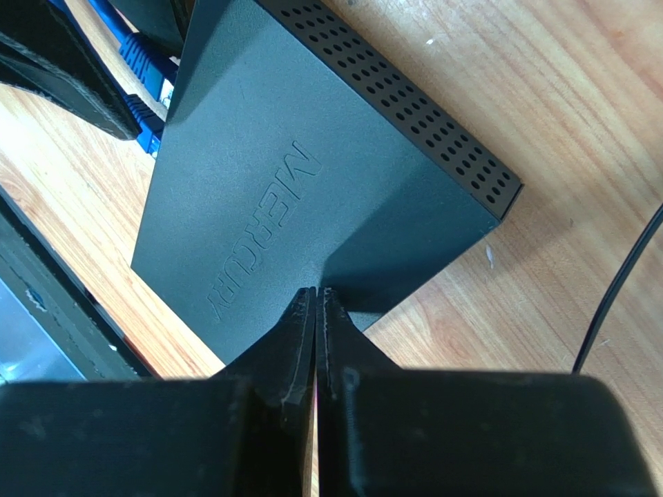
Between the spot at pixel (104,210) and the spot at pixel (278,150), which is nearer the lens?
[a] the spot at pixel (104,210)
[b] the spot at pixel (278,150)
b
Determine whether the spot at pixel (568,224) is positioned at a distance of less than 0.094 metres from the camera.
[a] Yes
[b] No
b
Looking at this photo, what's the depth of the spot at pixel (489,210)?
[a] 0.107 metres
[b] 0.037 metres
[c] 0.063 metres
a
Looking at this photo, what's the depth of the spot at pixel (226,108)?
[a] 0.289 metres
[b] 0.132 metres
b
Which is at less depth: the spot at pixel (317,250) or the spot at pixel (477,29)?
[a] the spot at pixel (477,29)
[b] the spot at pixel (317,250)
a
